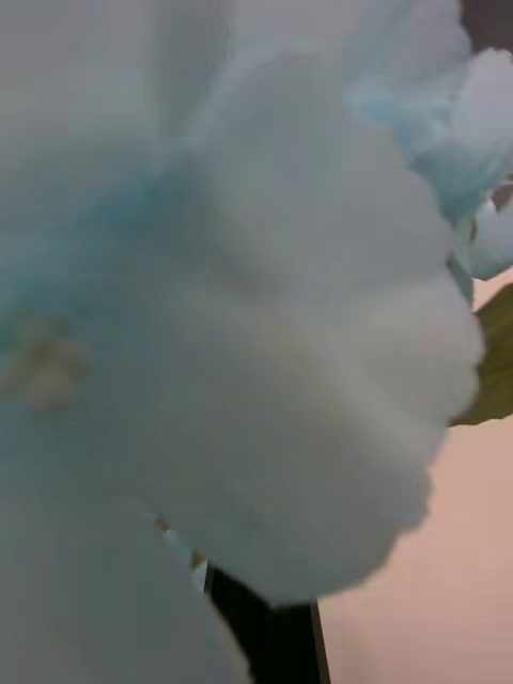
From the camera, how far is the point at (450, 478) (millimeters)? Digits only. -> 305
Camera distance of the point at (475, 512) (millimeters)? Digits only. -> 289
Taking depth into account, what's the distance between the point at (475, 512) and the point at (445, 602) (millimeters)? Digits only. -> 62
How far is the point at (430, 553) from the point at (456, 495) (millimeters)? Digits only. -> 45
Tell me how far into the scene the point at (455, 508) sits, measured from the camera. Answer in millimeters. Digits only. -> 296
The point at (490, 561) and the point at (450, 478): distance (millimeters)? Digits only. -> 56
What is the distance between the camera and the point at (445, 602) (millimeters)? Digits only. -> 276
